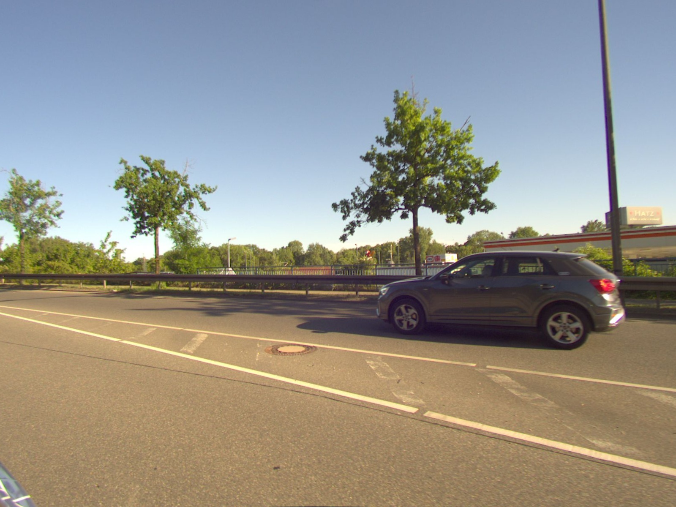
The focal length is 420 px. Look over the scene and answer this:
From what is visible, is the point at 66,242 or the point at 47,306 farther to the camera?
the point at 66,242

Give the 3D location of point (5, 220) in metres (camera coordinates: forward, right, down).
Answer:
(24.99, -20.35, -1.97)

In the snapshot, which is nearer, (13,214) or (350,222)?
(350,222)

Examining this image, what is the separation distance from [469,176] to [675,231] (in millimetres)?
12019

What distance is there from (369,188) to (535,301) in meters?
8.13

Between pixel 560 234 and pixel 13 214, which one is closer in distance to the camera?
pixel 560 234

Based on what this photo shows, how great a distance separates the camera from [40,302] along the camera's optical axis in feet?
48.1

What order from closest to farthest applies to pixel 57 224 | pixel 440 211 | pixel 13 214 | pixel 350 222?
pixel 440 211
pixel 350 222
pixel 13 214
pixel 57 224

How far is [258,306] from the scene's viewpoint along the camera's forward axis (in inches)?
494

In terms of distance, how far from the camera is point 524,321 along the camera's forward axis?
6.83m

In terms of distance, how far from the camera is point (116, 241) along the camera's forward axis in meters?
29.1

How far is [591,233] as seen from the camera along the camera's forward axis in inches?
796

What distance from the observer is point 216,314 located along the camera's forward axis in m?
10.9

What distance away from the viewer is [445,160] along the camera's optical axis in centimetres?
1324

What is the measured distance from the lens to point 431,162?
1328 centimetres

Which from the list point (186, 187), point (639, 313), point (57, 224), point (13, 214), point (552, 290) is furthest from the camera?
point (57, 224)

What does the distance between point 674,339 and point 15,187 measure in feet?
100

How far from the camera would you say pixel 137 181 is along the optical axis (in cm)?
1947

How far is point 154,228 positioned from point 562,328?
1841 centimetres

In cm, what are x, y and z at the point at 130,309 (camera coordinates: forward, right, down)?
(1244, -625, 162)

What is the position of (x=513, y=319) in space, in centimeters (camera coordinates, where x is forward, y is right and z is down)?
(700, 285, 104)

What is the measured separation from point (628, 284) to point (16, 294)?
22945 millimetres

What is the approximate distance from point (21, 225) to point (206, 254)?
1186 cm
